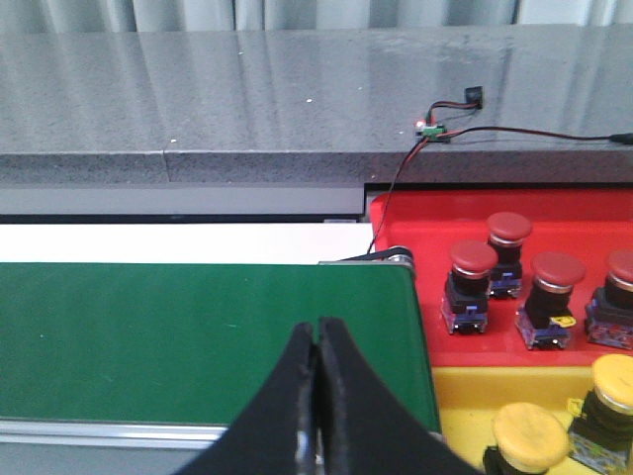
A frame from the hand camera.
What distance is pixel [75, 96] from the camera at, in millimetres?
around 699mm

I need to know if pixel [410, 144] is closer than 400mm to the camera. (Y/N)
N

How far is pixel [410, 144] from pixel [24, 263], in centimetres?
around 38.8cm

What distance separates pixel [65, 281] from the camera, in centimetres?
around 39.2cm

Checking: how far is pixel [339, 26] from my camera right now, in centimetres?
around 105.7cm

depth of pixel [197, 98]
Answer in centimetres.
around 68.3cm

